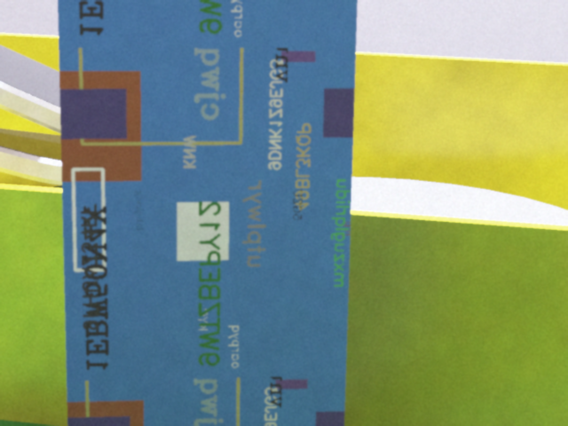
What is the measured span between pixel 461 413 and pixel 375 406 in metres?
0.025

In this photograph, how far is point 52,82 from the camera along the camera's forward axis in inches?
21.79

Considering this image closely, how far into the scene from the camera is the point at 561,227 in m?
0.423

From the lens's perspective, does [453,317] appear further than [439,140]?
No

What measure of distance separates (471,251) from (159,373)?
12.5 centimetres

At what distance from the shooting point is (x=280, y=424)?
0.342m

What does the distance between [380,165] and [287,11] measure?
1.244 feet

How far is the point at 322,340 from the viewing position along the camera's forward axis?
1.106 feet

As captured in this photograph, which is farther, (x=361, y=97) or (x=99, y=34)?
(x=361, y=97)

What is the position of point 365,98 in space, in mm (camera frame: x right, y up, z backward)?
(37, 51, -685)

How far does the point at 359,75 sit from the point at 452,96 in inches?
1.67

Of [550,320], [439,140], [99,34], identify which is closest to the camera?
[99,34]

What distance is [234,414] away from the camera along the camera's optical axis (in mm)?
340

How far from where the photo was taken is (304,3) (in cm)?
31.6

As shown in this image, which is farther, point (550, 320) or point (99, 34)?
point (550, 320)

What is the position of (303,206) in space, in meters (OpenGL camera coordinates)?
(0.004, 0.001, -0.328)

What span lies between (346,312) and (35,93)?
0.209 m

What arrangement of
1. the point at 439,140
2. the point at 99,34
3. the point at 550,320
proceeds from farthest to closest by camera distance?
the point at 439,140, the point at 550,320, the point at 99,34

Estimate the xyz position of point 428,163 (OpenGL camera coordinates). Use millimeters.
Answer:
(65, 22, -687)

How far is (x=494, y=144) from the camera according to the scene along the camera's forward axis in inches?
26.72

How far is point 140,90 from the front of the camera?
1.041ft

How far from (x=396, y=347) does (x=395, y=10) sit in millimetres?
3280

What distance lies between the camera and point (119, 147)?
32.0 centimetres
